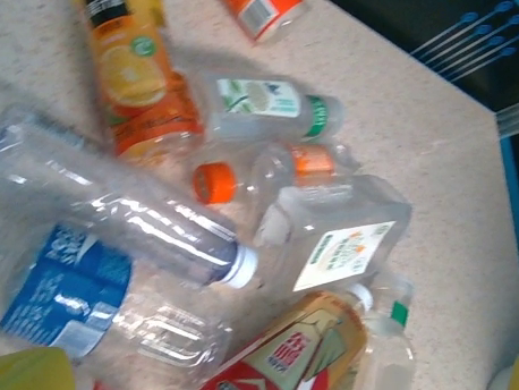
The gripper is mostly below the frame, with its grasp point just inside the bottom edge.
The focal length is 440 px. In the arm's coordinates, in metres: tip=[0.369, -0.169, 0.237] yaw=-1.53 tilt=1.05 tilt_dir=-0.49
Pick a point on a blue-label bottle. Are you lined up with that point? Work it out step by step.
Blue-label bottle: pixel (64, 290)
Spot straight below the gripper: (36, 376)
Gap right in the image ≈ -0.008 m (as if seen from straight overhead; perspective puts the point's pixel right of the landing spot)
Gap up in the image ≈ 0.039 m
Image right, in the arm's axes = (cos(yaw), sin(yaw)) = (cos(-1.53), sin(-1.53)) = (0.041, -0.999)
Image up, in the arm's axes = (-sin(yaw), cos(yaw)) = (0.999, 0.041)
Move = gap right × image right + gap up × image up = -0.008 × (0.041, -0.999) + 0.039 × (0.999, 0.041) = (0.039, 0.010) m
Goal = tip + move = (0.369, -0.169) + (0.039, 0.010) = (0.408, -0.159) m
Length of the move = √(0.039² + 0.010²) = 0.040 m
Lined up (within 0.02 m)? 0.040 ≥ 0.02, so no
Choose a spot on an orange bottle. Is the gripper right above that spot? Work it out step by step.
Orange bottle: pixel (136, 64)
Spot straight below the gripper: (36, 376)
Gap right in the image ≈ 0.009 m
Gap up in the image ≈ 0.187 m
Image right, in the arm's axes = (cos(yaw), sin(yaw)) = (cos(-1.53), sin(-1.53)) = (0.041, -0.999)
Image up, in the arm's axes = (-sin(yaw), cos(yaw)) = (0.999, 0.041)
Move = gap right × image right + gap up × image up = 0.009 × (0.041, -0.999) + 0.187 × (0.999, 0.041) = (0.187, -0.001) m
Goal = tip + move = (0.369, -0.169) + (0.187, -0.001) = (0.556, -0.170) m
Length of the move = √(0.187² + (-0.001)²) = 0.187 m
Lined up (within 0.02 m)? 0.187 ≥ 0.02, so no
